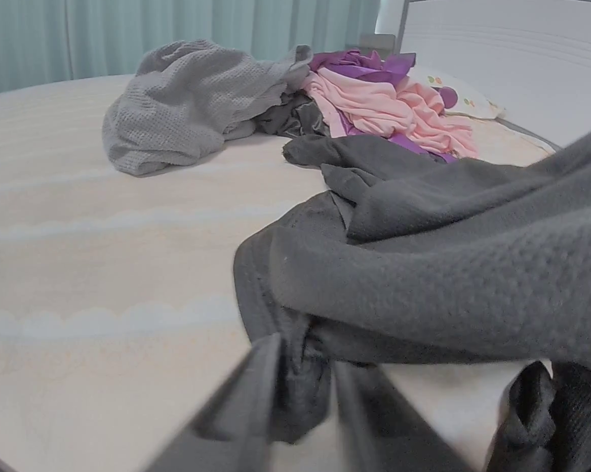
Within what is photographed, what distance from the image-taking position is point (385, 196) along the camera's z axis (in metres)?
0.13

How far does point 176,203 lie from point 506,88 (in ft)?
2.93

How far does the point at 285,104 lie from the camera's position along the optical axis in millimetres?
302

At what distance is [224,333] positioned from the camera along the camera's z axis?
109 mm

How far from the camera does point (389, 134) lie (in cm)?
28.0

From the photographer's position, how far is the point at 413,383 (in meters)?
0.10

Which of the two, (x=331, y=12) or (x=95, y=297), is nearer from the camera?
(x=95, y=297)

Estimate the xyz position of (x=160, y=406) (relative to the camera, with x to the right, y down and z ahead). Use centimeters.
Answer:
(-4.9, 6.3, 8.2)

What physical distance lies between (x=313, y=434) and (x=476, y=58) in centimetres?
102.8

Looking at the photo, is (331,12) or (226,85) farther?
(331,12)

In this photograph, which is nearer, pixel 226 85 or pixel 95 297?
pixel 95 297

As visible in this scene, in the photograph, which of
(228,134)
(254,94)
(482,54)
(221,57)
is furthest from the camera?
(482,54)

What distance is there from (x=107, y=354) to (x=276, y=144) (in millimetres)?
252

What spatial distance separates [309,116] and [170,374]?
307 millimetres

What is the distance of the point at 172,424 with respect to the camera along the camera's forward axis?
78mm

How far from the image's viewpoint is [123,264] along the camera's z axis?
129 mm

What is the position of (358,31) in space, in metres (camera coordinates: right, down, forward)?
(0.363, -1.196, 1.236)

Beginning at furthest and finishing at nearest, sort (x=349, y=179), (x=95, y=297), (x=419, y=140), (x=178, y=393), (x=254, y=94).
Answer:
(x=419, y=140), (x=254, y=94), (x=349, y=179), (x=95, y=297), (x=178, y=393)

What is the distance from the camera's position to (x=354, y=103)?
28.8 centimetres

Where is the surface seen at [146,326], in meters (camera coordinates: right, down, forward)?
(-0.066, 0.041, 0.105)

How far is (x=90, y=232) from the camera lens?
5.66 inches

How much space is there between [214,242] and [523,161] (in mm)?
537

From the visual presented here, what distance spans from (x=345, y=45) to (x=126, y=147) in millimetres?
1598
